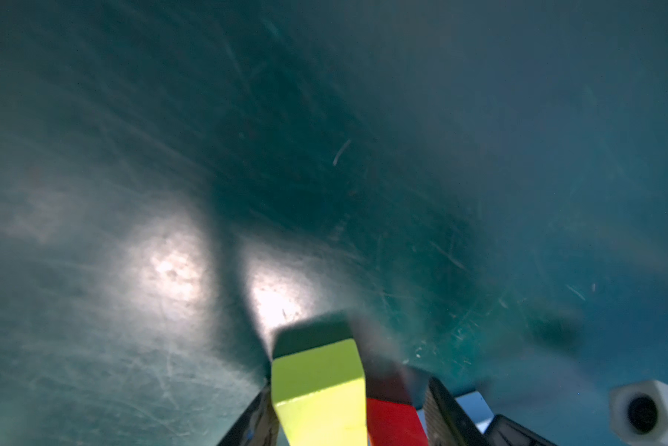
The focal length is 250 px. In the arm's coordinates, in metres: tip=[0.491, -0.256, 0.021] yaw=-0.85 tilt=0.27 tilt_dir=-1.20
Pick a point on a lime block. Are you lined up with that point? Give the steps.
Lime block: pixel (319, 386)
Spot straight below the gripper: (354, 373)
Error right in the image ~ -0.013 m
Error up in the image ~ 0.013 m, after correcting for the viewing angle (in raw pixels, the point is below the landing spot)
Image right, in the arm's axes = (cos(yaw), sin(yaw)) = (cos(-0.85), sin(-0.85)) = (0.660, -0.751)
Image up, in the arm's axes = (-sin(yaw), cos(yaw)) = (0.751, 0.660)
Move = error right * image right + error up * image up = -0.013 * (0.660, -0.751) + 0.013 * (0.751, 0.660) = (0.001, 0.018) m
New position = tip + move = (0.491, -0.256) + (0.001, 0.018) = (0.492, -0.238) m
Length of the move = sqrt(0.001**2 + 0.018**2) = 0.018 m
Lined up (within 0.02 m)? 0.018 < 0.02, so yes
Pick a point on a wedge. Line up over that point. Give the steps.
Wedge: pixel (392, 421)
Spot straight below the gripper: (354, 373)
Error right in the image ~ 0.017 m
Error up in the image ~ -0.039 m
Image right, in the arm's axes = (cos(yaw), sin(yaw)) = (cos(-0.85), sin(-0.85)) = (0.660, -0.751)
Image up, in the arm's axes = (-sin(yaw), cos(yaw)) = (0.751, 0.660)
Move = error right * image right + error up * image up = 0.017 * (0.660, -0.751) + (-0.039) * (0.751, 0.660) = (-0.018, -0.039) m
New position = tip + move = (0.491, -0.256) + (-0.018, -0.039) = (0.473, -0.295) m
Length of the move = sqrt((-0.018)**2 + (-0.039)**2) = 0.043 m
Lined up to begin with (within 0.02 m)? 0.043 >= 0.02, so no
